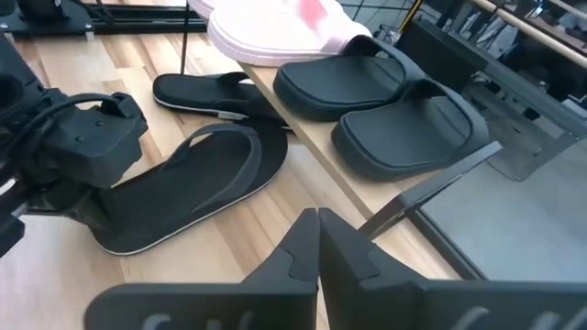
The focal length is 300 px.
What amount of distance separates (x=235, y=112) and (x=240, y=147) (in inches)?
3.45

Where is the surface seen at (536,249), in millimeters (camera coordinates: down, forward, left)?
(497, 1763, -1472)

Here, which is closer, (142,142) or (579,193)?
(142,142)

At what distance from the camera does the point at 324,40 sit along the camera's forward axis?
1.211 ft

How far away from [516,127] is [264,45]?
109.93 inches

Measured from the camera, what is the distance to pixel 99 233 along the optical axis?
303 mm

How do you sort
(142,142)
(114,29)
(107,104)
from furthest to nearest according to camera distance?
(114,29)
(142,142)
(107,104)

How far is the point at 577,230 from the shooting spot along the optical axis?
6.582ft

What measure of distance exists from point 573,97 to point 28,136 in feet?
8.80

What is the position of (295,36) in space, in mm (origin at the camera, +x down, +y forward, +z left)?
(-166, 375, -6)

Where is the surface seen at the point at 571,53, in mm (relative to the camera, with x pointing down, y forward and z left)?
(-675, 1754, -1674)

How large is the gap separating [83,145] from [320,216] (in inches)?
7.75

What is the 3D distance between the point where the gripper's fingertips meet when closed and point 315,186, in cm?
34.9

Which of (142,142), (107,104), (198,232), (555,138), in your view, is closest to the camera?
(107,104)

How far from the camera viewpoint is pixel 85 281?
0.28 m

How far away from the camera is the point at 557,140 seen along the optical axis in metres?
2.05

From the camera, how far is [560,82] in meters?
1.94

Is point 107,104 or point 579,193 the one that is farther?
point 579,193

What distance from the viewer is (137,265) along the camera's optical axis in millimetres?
308

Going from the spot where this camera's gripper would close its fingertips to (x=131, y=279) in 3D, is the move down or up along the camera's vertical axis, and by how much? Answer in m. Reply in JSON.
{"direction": "down", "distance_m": 0.095}

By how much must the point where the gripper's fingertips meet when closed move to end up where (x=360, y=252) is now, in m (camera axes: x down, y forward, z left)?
(0.002, -0.039, -0.006)

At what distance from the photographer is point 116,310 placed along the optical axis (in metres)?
0.04

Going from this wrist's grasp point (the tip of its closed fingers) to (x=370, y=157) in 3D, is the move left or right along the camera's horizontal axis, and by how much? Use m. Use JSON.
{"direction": "right", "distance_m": 0.058}

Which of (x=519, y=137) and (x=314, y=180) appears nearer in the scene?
(x=314, y=180)

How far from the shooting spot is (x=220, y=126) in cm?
42.9

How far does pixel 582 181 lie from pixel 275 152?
3.20m

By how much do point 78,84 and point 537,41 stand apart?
2557mm
